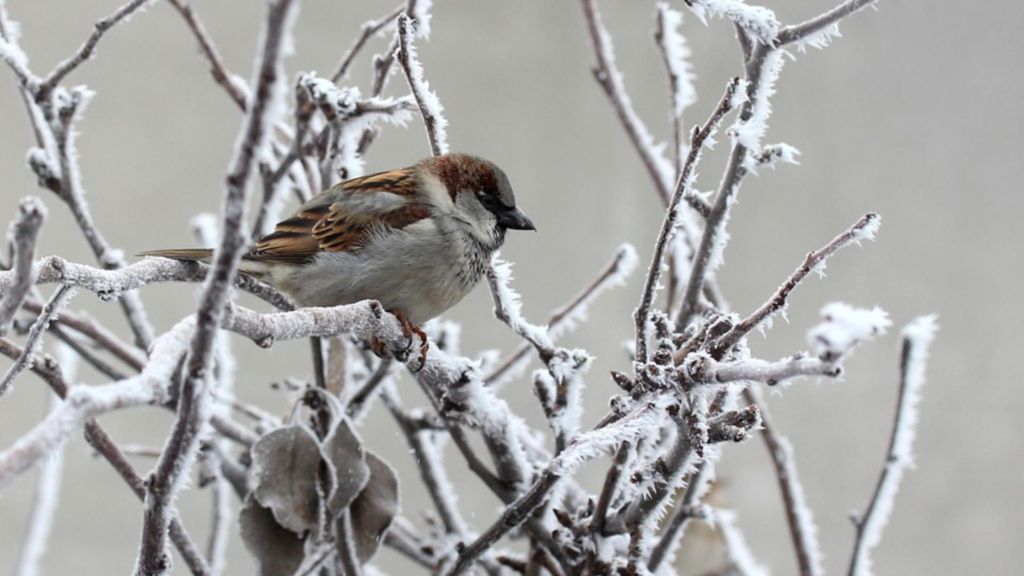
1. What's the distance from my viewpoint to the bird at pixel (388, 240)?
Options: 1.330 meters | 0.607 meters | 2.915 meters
0.607 meters
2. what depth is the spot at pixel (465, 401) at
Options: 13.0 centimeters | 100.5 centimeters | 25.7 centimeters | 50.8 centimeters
50.8 centimeters
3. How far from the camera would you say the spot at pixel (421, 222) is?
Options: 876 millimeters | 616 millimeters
616 millimeters
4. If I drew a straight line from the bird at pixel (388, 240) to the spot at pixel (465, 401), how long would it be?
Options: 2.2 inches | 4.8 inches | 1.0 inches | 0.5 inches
4.8 inches
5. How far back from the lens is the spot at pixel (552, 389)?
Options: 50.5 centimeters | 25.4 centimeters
50.5 centimeters
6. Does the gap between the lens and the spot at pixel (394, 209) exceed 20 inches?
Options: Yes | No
Yes
